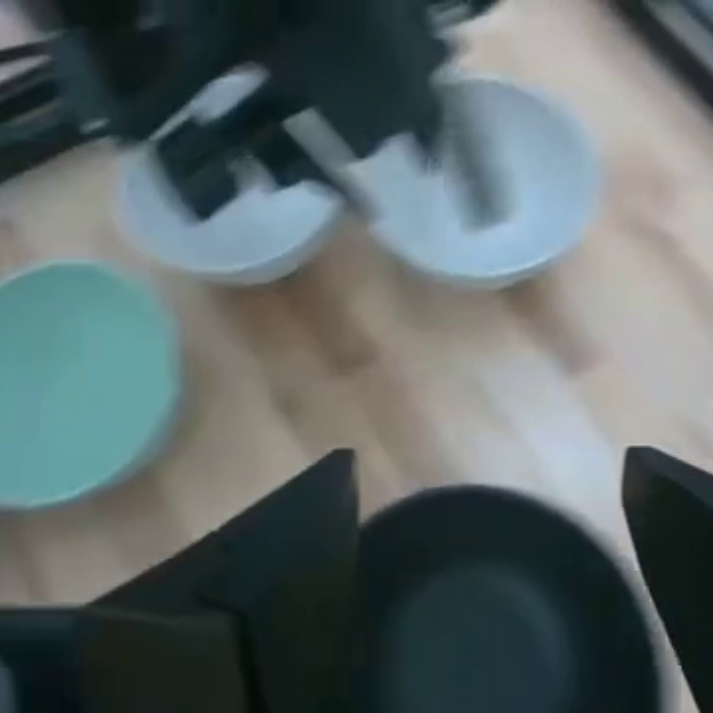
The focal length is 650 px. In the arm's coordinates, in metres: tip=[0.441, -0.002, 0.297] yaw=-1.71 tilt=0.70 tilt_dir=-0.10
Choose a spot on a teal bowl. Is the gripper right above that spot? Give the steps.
Teal bowl: at (56, 377)
Where the gripper would land: (466, 547)
Gap right in the image ≈ -0.268 m
Gap up in the image ≈ 0.112 m
Image right, in the arm's axes = (cos(yaw), sin(yaw)) = (cos(-1.71), sin(-1.71)) = (-0.139, -0.990)
Image up, in the arm's axes = (-sin(yaw), cos(yaw)) = (0.990, -0.139)
Move = gap right × image right + gap up × image up = -0.268 × (-0.139, -0.990) + 0.112 × (0.990, -0.139) = (0.148, 0.250) m
New position = tip + move = (0.441, -0.002) + (0.148, 0.250) = (0.589, 0.248) m
Distance to move = √(0.148² + 0.250²) = 0.291 m
Lined up (within 0.02 m)? 0.291 ≥ 0.02, so no
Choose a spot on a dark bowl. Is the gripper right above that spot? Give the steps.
Dark bowl: at (500, 612)
Where the gripper would land: (466, 547)
Gap right in the image ≈ 0.016 m
Gap up in the image ≈ -0.031 m
Image right, in the arm's axes = (cos(yaw), sin(yaw)) = (cos(-1.71), sin(-1.71)) = (-0.139, -0.990)
Image up, in the arm's axes = (-sin(yaw), cos(yaw)) = (0.990, -0.139)
Move = gap right × image right + gap up × image up = 0.016 × (-0.139, -0.990) + (-0.031) × (0.990, -0.139) = (-0.033, -0.012) m
New position = tip + move = (0.441, -0.002) + (-0.033, -0.012) = (0.408, -0.014) m
Distance to move = √((-0.033)² + (-0.012)²) = 0.035 m
Lined up (within 0.02 m)? 0.035 ≥ 0.02, so no
